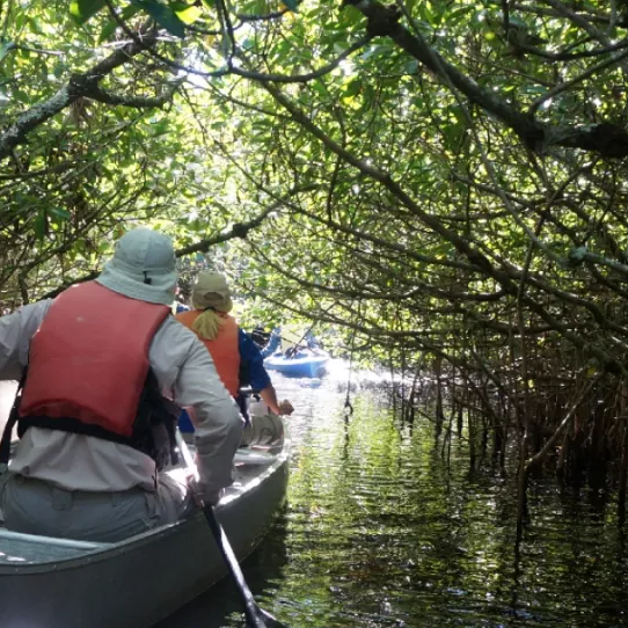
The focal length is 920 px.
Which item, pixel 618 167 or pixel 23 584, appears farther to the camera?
pixel 618 167

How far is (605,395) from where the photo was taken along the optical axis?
947 centimetres

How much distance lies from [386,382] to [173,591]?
66.9 ft

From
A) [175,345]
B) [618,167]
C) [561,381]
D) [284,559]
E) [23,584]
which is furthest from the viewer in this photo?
[561,381]

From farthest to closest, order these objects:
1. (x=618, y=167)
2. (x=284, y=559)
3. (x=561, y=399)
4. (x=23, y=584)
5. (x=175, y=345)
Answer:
(x=561, y=399), (x=284, y=559), (x=618, y=167), (x=175, y=345), (x=23, y=584)

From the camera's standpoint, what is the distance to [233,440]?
4170 mm

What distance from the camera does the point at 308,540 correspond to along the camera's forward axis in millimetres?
7003

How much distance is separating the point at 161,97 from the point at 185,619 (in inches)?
140

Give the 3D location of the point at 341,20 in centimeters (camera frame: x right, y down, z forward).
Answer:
(12, -133, 414)

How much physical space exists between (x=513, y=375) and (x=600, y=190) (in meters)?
2.49

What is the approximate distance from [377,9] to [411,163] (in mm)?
3937

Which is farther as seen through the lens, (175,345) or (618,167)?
(618,167)

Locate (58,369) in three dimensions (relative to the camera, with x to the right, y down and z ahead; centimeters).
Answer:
(-110, 24, 393)

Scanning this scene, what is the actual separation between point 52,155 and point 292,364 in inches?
768

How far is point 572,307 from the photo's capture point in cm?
739

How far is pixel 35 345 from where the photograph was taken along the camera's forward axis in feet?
13.0

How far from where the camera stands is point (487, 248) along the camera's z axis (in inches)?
242

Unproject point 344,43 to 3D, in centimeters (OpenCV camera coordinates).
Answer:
(15, -135, 457)

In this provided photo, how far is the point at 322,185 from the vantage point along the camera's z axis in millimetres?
6346

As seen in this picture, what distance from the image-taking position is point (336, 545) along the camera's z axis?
22.6 feet

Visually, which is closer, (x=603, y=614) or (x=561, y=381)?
(x=603, y=614)

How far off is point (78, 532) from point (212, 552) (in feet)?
4.10

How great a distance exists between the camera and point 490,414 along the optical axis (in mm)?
10281
